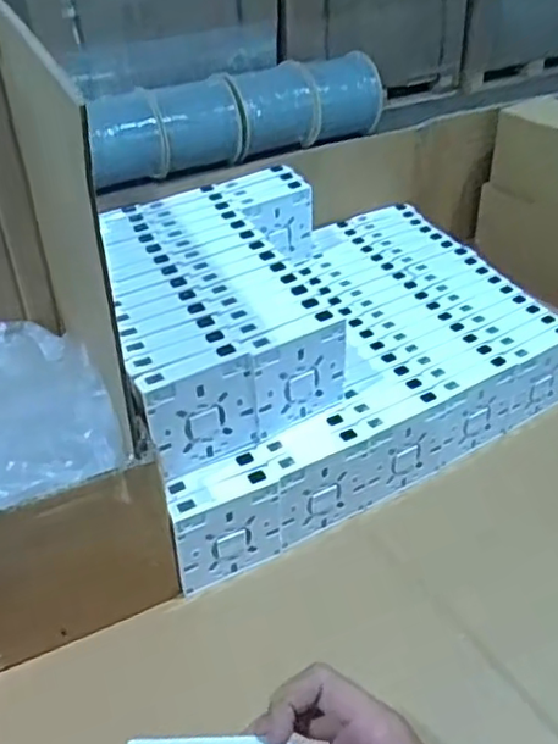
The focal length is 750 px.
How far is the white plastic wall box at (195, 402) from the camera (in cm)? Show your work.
Endpoints: (147, 430), (254, 391)
Real size ≈ 8.6 cm
Apparent size = √((254 - 147)² + (430 - 391)²) = 114 px
Distance from the camera = focal length · real size / apparent size = 750 · 8.6 / 114 = 56.6 cm
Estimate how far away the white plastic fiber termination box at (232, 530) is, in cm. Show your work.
Endpoints: (174, 544), (280, 515)
Real size ≈ 8.6 cm
Apparent size = √((280 - 174)² + (544 - 515)²) = 110 px
Distance from the camera = focal length · real size / apparent size = 750 · 8.6 / 110 = 58.6 cm
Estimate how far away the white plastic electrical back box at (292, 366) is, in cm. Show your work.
Endpoints: (329, 311), (259, 439)
Real size ≈ 11.8 cm
Apparent size = √((329 - 259)² + (439 - 311)²) = 146 px
Distance from the camera = focal length · real size / apparent size = 750 · 11.8 / 146 = 60.6 cm
